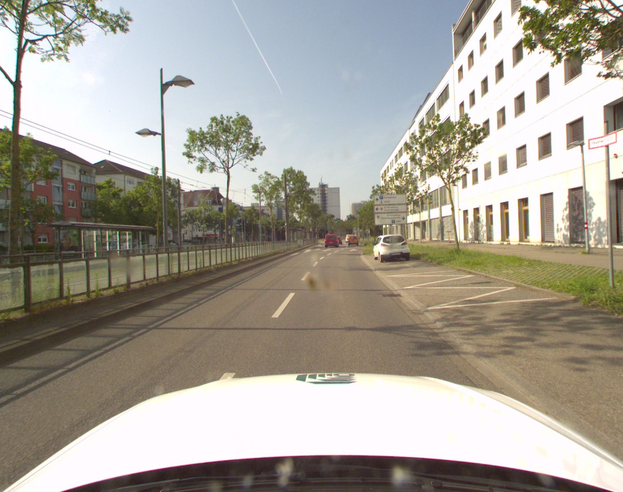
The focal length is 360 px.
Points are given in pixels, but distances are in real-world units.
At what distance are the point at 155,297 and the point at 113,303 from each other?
40.9 inches

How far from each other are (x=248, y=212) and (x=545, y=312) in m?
68.3

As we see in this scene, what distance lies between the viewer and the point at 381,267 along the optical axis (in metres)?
16.9

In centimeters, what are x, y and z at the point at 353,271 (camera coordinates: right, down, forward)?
(185, 110, 1574)

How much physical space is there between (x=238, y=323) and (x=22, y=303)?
3469 millimetres

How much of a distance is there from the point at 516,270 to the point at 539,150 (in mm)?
14197

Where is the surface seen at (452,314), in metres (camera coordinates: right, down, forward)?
(2.70, 1.27, 6.80)

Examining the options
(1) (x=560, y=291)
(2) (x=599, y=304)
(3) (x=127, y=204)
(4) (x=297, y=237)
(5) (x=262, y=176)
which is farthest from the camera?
(3) (x=127, y=204)

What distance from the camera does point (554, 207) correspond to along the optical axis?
67.8 feet

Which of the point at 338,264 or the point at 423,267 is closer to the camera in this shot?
the point at 423,267

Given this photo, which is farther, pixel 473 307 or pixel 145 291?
pixel 145 291

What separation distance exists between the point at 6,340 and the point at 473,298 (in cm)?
846

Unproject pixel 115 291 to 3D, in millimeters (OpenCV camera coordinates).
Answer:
(-4391, 1007, 8215)

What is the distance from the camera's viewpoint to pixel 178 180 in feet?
130

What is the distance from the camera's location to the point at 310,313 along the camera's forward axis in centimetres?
733

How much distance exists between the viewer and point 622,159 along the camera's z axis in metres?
15.3

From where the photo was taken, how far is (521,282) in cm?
912

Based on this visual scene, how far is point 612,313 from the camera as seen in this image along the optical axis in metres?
5.79

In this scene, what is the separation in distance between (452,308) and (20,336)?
7409 millimetres

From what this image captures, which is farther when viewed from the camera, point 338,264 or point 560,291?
point 338,264

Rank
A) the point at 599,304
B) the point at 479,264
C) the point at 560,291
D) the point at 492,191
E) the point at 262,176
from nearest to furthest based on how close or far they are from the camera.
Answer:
the point at 599,304, the point at 560,291, the point at 479,264, the point at 492,191, the point at 262,176

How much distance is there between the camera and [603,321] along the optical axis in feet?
17.8

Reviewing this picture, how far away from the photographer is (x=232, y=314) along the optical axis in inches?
289
